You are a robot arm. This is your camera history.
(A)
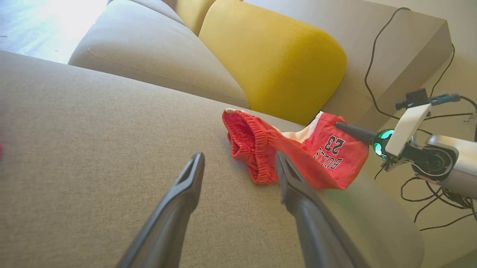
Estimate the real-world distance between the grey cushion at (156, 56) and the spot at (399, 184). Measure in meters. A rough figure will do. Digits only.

1.05

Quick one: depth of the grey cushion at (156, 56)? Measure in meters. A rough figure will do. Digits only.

0.55

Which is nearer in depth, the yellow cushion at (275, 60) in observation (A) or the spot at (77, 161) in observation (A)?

spot at (77, 161) in observation (A)

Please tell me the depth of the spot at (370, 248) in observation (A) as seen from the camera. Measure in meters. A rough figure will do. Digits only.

0.29

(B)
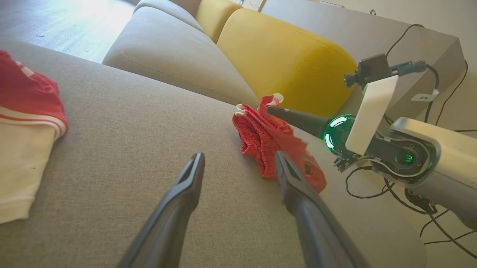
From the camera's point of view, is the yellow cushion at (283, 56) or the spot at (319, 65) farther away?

yellow cushion at (283, 56)

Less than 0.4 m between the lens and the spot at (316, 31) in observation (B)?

nope

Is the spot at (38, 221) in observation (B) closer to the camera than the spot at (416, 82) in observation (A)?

yep

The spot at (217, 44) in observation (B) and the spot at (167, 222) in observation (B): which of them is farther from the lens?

spot at (217, 44) in observation (B)

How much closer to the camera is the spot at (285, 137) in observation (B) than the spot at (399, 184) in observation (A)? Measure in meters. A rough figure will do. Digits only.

0.47

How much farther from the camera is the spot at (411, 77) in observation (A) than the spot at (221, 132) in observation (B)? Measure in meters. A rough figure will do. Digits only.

0.35

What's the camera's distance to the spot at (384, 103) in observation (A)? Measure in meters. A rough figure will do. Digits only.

0.74

